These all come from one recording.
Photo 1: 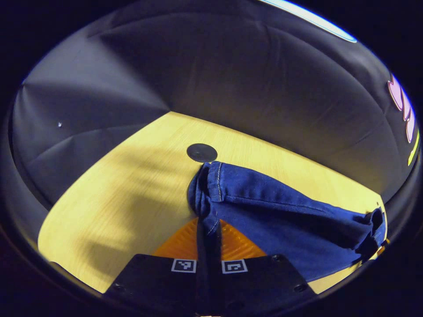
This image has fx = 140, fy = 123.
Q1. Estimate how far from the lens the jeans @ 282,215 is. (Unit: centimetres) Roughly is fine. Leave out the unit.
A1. 17

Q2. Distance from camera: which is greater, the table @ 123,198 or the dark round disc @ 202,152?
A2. dark round disc

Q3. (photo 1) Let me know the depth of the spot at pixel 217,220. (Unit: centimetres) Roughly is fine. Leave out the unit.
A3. 14

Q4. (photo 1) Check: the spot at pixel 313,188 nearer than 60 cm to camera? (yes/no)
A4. yes

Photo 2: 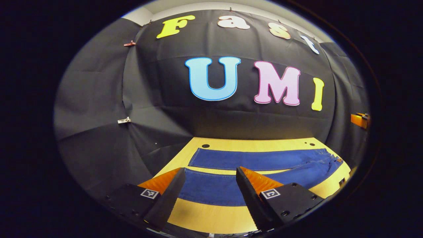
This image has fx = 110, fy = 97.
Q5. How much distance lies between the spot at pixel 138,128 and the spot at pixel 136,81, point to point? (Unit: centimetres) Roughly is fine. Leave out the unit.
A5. 42

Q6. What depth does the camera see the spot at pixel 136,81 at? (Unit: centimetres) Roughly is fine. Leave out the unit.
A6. 61

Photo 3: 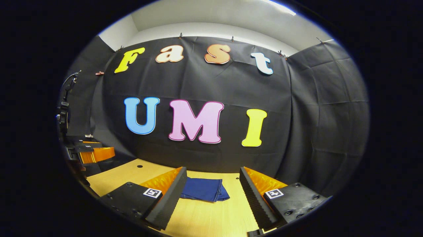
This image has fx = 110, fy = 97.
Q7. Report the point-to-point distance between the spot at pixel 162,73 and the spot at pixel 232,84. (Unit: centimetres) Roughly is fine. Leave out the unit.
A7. 56

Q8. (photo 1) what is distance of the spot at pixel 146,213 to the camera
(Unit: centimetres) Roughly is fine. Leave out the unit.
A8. 15

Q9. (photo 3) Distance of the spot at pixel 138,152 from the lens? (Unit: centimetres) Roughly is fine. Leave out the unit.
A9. 74

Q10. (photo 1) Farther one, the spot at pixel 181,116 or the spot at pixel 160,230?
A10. spot at pixel 181,116

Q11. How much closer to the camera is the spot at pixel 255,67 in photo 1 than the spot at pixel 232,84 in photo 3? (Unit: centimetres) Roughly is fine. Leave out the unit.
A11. 55

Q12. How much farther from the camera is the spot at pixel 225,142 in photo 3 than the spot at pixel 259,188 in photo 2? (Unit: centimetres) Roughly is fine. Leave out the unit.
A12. 65

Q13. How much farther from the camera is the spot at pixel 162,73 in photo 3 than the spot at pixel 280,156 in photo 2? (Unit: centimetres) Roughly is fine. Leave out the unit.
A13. 18

